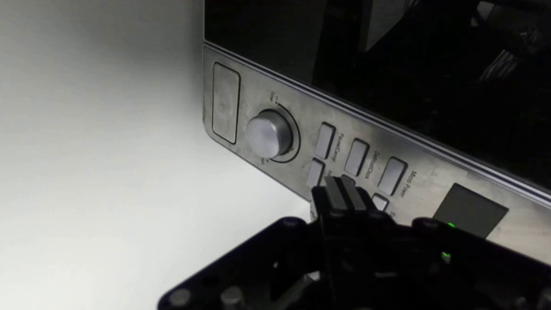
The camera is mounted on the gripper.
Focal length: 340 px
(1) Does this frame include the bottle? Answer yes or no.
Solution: No
(2) What depth does the camera see the Micro Power button at in inches? Roughly is fine.
Solution: Approximately 7 inches
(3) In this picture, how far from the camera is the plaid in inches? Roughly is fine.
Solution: I can't find the plaid in this picture.
(4) Measure the straight-line distance from the point at [16, 290] to the round knob at pixel [269, 134]. Answer in inches. Roughly is fine.
Solution: Approximately 8 inches
